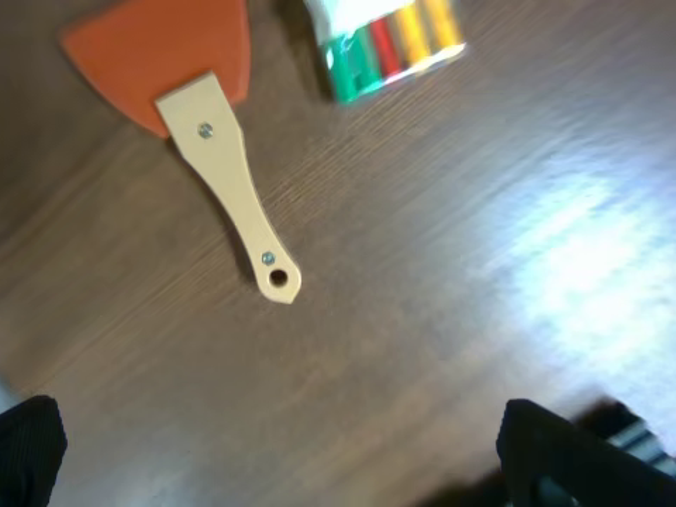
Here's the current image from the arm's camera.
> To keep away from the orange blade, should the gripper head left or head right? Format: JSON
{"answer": "right"}
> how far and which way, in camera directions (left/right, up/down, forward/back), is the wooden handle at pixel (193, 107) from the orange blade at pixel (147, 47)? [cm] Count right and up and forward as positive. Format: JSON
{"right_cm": 2.4, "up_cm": -3.1, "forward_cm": 0.1}
